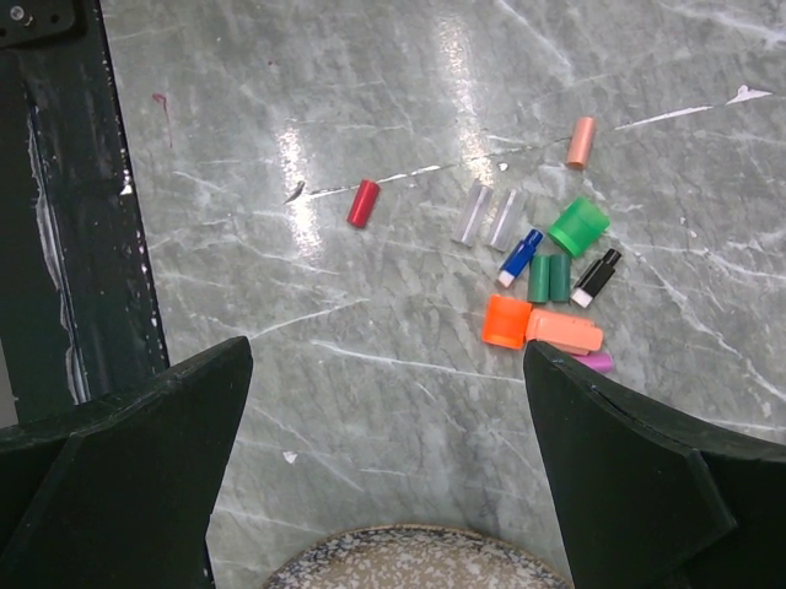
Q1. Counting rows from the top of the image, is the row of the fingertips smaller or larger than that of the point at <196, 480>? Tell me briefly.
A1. The row number is smaller for the fingertips.

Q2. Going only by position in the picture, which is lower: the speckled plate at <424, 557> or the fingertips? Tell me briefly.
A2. The speckled plate at <424, 557> is lower in the picture.

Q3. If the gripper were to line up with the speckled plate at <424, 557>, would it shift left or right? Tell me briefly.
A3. My answer: right.

